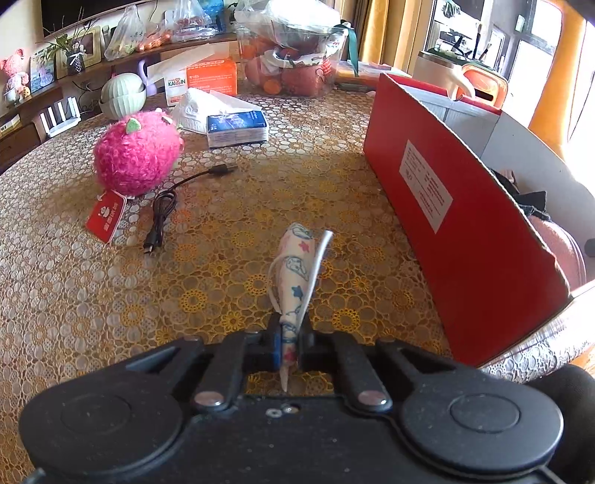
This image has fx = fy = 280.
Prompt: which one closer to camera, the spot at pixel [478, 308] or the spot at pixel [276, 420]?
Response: The spot at pixel [276, 420].

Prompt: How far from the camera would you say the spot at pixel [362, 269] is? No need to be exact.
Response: 211 millimetres.

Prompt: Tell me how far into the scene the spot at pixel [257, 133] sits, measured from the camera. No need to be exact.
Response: 314 millimetres.

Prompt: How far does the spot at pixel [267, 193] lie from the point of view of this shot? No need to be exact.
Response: 262 millimetres.

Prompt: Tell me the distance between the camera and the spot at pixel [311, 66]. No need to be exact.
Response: 408 millimetres.

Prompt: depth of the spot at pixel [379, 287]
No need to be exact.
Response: 200 millimetres.

